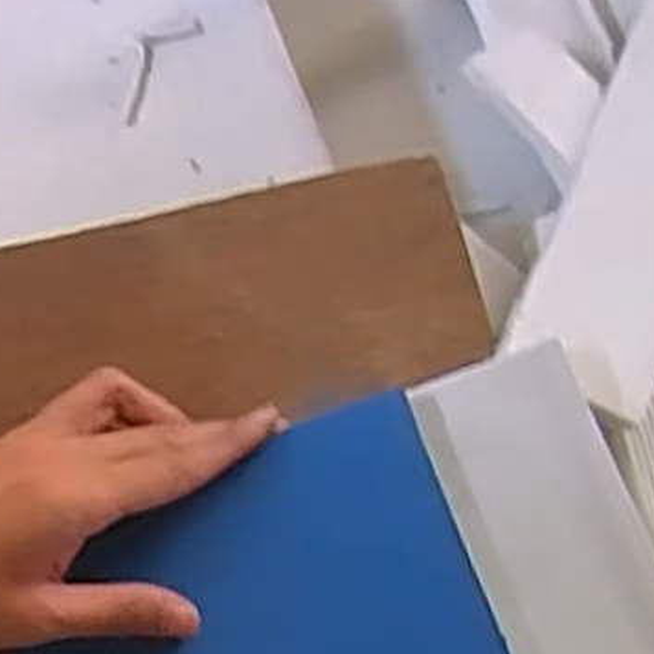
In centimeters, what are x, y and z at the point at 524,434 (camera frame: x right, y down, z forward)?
(6.8, 3.7, 43.5)

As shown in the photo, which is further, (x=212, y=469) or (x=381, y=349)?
(x=381, y=349)

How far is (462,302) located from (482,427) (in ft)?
0.189

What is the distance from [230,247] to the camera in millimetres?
475

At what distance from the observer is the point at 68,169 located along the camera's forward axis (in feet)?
1.682

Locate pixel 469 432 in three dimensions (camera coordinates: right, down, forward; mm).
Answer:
(49, 37, 438)

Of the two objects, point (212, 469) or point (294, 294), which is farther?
point (294, 294)

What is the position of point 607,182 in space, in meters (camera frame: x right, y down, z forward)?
(0.111, -0.057, 0.516)

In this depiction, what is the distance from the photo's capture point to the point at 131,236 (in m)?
0.475

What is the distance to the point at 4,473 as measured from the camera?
377mm

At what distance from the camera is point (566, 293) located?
18.89 inches

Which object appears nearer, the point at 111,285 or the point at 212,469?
the point at 212,469

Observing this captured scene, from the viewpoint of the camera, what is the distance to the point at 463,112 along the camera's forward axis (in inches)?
23.40

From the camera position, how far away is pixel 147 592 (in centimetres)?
39.0

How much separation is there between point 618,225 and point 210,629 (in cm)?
22.8

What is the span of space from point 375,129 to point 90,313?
0.189 meters

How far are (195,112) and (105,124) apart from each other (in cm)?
3.7

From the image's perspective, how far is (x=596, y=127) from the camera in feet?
1.757

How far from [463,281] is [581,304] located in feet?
0.146

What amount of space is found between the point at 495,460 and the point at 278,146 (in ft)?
0.535

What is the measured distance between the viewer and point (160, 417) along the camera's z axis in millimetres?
421
